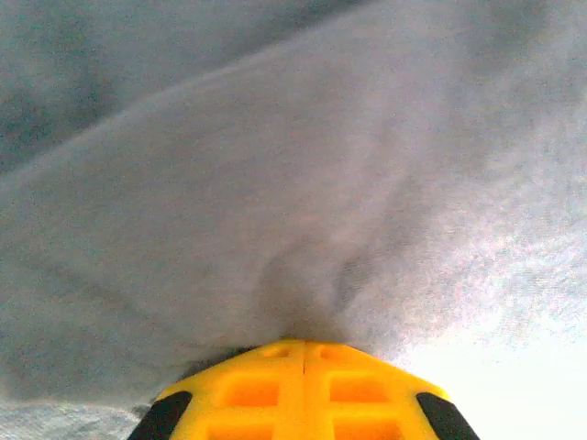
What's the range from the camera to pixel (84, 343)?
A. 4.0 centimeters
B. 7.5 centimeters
B
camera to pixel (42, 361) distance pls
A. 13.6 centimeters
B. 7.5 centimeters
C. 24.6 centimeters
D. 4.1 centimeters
B
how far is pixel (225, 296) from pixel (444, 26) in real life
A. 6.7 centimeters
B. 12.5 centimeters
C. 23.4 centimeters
A
